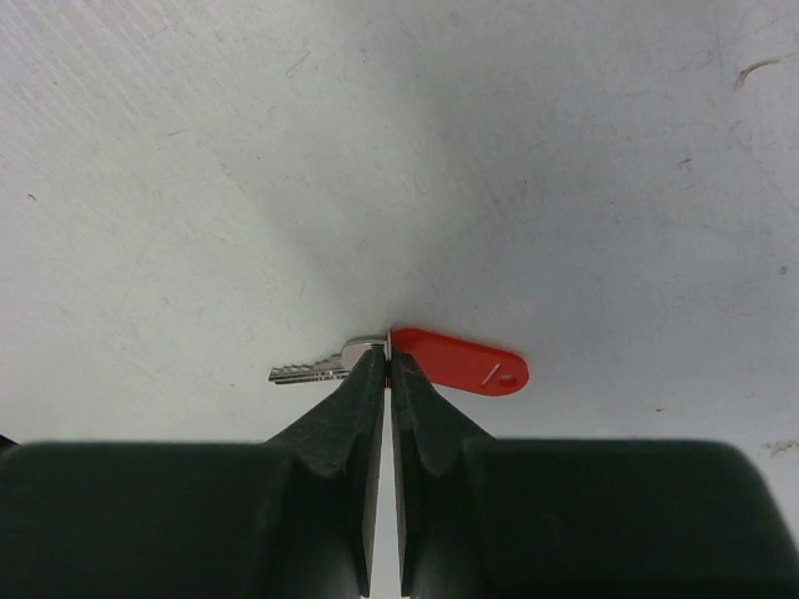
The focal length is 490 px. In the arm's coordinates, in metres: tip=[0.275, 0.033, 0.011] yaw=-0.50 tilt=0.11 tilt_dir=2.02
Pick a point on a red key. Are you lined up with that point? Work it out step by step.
Red key: at (453, 362)
Spot straight below the gripper: (389, 339)
Offset right in the image: about 0.021 m
Offset up in the image: about -0.005 m
Image right, in the arm's axes = (cos(yaw), sin(yaw)) = (cos(-0.50), sin(-0.50)) = (0.878, -0.479)
Image up, in the arm's axes = (-sin(yaw), cos(yaw)) = (0.479, 0.878)
Move = offset right * image right + offset up * image up = 0.021 * (0.878, -0.479) + (-0.005) * (0.479, 0.878) = (0.016, -0.014) m
New position = tip + move = (0.275, 0.033) + (0.016, -0.014) = (0.291, 0.019) m
Length of the move = sqrt(0.016^2 + (-0.014)^2) = 0.021 m
Lined up (within 0.02 m)? 0.021 >= 0.02, so no
